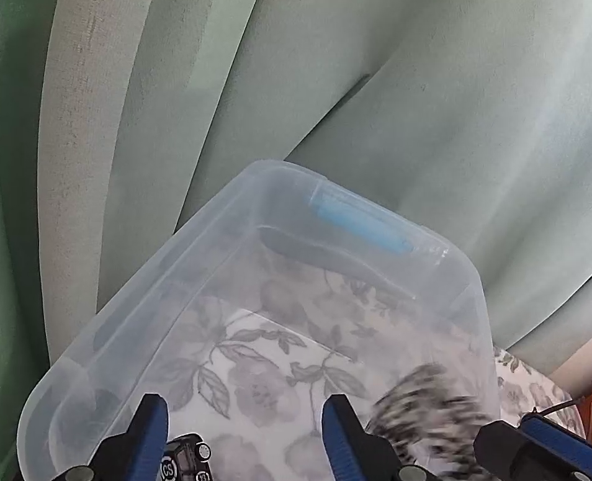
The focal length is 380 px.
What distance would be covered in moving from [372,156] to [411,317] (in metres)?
0.161

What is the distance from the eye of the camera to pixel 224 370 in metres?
0.336

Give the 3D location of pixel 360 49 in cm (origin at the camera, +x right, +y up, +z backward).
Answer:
(6.2, 17.1, -30.8)

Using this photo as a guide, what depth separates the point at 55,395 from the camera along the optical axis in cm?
11.9

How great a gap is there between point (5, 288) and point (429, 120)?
15.68 inches

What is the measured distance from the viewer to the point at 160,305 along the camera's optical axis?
0.206 m

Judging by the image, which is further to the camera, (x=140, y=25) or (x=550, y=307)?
(x=550, y=307)

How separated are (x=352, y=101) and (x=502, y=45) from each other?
0.513 feet

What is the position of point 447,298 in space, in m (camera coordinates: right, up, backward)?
(0.136, -0.046, -0.319)

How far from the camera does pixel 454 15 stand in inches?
10.61

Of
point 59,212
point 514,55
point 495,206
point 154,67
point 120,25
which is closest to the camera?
point 120,25

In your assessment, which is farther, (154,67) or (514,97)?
(514,97)

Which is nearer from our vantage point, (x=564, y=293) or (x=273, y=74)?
(x=273, y=74)

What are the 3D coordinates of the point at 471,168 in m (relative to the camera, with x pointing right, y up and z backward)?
(0.172, 0.075, -0.345)

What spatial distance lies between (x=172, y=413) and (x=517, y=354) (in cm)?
45.9

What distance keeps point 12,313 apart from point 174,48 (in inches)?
10.15

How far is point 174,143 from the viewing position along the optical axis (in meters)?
0.273

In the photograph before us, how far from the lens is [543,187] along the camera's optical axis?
0.338 m

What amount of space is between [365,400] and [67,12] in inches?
15.63

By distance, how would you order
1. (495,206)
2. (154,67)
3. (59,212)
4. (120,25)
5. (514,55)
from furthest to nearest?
(495,206)
(514,55)
(154,67)
(59,212)
(120,25)

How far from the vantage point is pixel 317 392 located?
1.160 ft

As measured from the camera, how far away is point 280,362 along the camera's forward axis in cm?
37.1

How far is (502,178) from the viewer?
341mm
